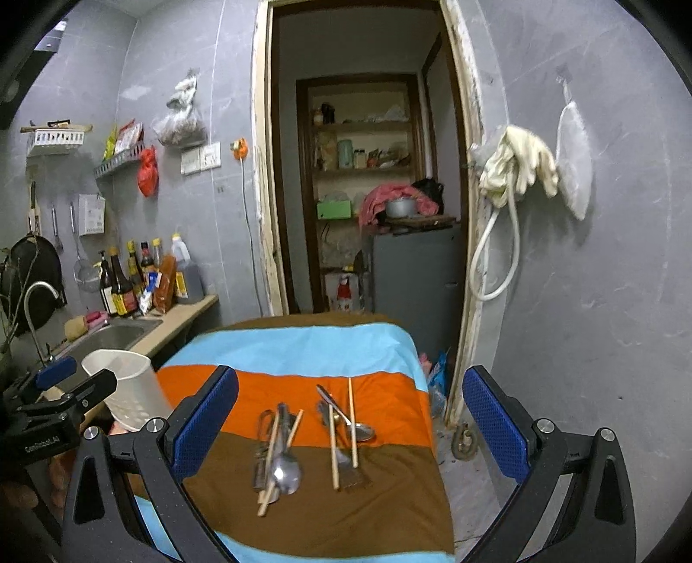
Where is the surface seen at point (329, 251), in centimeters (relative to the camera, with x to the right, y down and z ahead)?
(-14.8, -33.1, 218.2)

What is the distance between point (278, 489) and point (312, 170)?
6.768ft

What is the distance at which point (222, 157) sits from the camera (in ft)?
2.444

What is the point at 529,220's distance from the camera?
64.8cm

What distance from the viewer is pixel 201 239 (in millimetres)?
849

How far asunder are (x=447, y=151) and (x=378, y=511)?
1.736 m

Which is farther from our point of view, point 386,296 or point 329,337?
point 386,296

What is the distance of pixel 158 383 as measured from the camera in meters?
0.294

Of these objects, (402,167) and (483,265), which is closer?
(483,265)

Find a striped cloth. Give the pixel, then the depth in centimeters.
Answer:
(303, 347), 53.5 centimeters

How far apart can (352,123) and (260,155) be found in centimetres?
138.2

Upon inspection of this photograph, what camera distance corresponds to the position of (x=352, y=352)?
0.510 metres

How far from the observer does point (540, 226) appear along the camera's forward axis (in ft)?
1.942

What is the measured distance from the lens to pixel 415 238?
1187 mm

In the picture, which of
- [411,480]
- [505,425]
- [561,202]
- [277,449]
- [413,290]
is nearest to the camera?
[505,425]

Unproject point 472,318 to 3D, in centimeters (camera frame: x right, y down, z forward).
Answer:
(46.2, 10.0, 91.1)

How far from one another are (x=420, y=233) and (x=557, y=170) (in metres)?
0.784

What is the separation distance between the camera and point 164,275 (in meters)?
0.765
